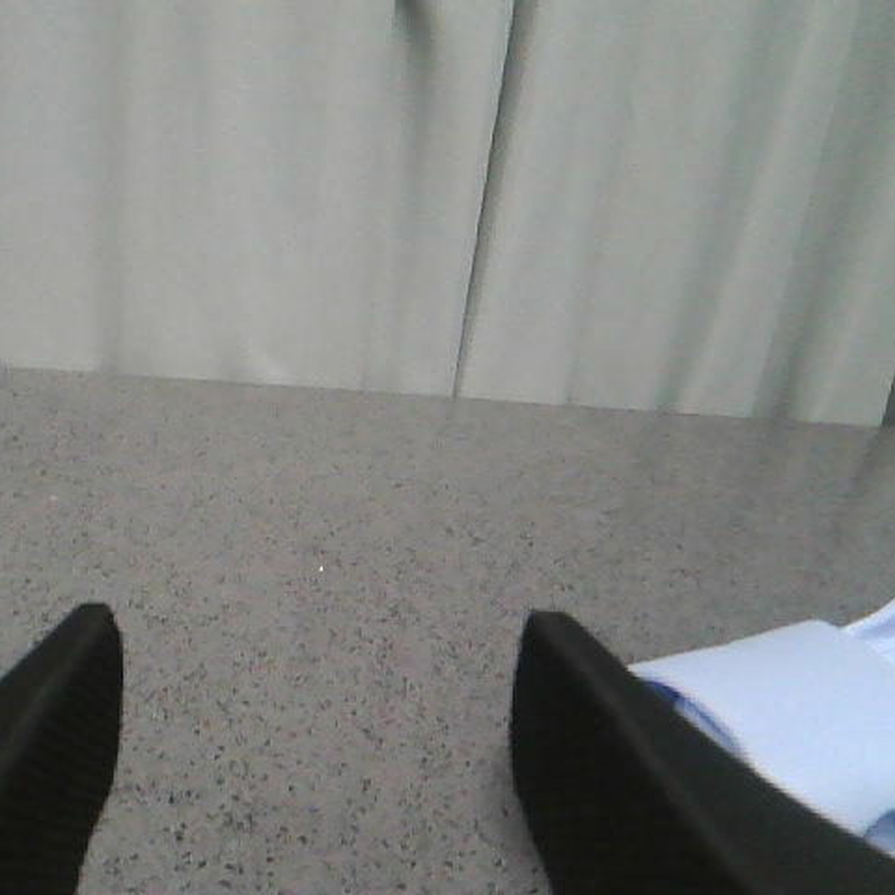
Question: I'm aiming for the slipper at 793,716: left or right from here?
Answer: right

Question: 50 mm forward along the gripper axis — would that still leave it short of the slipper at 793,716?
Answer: Yes.

